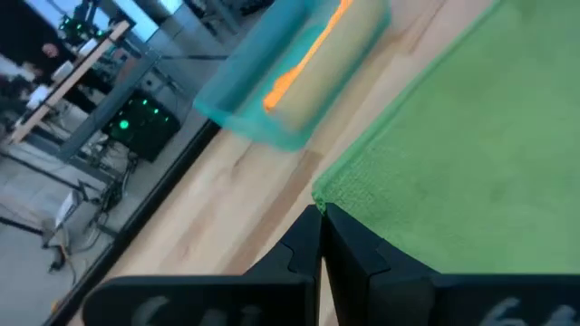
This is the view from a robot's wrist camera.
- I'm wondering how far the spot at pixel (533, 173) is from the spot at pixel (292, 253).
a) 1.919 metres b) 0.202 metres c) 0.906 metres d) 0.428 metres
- b
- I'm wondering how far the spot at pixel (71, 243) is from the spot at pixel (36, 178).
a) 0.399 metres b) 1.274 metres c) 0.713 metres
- c
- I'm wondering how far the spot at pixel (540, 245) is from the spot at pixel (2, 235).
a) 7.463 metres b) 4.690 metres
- b
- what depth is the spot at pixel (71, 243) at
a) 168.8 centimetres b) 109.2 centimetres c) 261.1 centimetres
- c
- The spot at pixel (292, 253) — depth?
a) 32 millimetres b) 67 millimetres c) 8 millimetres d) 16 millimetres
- b
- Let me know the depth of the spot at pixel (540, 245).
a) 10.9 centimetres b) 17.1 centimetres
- b
